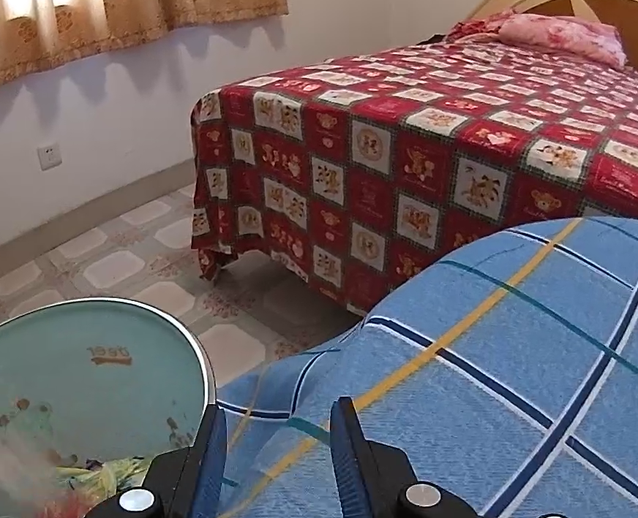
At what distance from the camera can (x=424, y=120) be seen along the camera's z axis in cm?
65.3

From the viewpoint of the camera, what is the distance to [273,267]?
1.362 m

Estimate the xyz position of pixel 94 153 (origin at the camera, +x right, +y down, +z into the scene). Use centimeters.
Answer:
(-85.6, -43.1, 157.1)

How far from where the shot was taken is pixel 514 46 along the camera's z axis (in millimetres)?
1719

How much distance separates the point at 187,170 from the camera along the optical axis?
192.5cm

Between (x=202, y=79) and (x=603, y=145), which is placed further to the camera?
(x=202, y=79)

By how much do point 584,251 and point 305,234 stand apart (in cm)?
67.9

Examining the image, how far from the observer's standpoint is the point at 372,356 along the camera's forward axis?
0.227 m

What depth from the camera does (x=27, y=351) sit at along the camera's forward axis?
0.289 meters

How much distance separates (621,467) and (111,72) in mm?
1813

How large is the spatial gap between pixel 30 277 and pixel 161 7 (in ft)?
3.650

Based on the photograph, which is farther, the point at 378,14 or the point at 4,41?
the point at 378,14

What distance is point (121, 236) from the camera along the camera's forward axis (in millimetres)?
1588

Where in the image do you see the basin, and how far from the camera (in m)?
[74,349], 0.309 m

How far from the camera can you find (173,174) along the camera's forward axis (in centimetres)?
187.9

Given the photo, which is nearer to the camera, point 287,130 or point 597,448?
point 597,448

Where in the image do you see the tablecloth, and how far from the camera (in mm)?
(499, 408), 195 mm

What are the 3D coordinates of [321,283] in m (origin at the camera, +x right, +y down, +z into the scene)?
(0.006, 0.052, 0.973)

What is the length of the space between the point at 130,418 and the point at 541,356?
0.320 metres
